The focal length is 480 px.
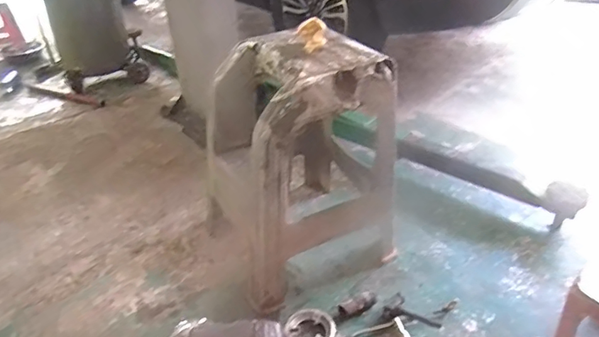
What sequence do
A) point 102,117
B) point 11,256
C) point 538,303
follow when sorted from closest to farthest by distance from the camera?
point 538,303 < point 11,256 < point 102,117

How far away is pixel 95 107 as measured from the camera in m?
2.314

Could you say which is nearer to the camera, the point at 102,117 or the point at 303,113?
the point at 303,113

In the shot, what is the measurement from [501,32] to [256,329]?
2.011m

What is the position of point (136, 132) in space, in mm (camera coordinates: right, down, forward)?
(-713, -157, 2095)

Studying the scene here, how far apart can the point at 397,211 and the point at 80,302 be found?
3.164 feet

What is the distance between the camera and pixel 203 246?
1.478 m

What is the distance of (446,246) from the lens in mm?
1419

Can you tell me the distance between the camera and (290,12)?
7.912 ft

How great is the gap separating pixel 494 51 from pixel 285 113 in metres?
1.738

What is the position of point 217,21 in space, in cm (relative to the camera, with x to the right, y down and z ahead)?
(-35.0, -62.4, 203.5)

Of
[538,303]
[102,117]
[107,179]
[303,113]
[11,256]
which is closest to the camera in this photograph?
[303,113]

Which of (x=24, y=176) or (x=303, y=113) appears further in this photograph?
(x=24, y=176)

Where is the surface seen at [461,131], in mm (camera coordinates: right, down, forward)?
(617, -142, 1843)

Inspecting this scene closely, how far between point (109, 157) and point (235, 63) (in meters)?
0.930

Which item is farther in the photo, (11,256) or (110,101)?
(110,101)

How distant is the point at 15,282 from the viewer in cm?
139.0

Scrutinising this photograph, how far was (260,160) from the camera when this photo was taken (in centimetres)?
108.7

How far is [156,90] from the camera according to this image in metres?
2.467

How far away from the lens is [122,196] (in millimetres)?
1638

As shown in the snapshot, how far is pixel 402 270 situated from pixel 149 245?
2.499 feet

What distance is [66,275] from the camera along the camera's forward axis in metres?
1.375

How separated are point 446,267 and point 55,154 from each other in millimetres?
1584
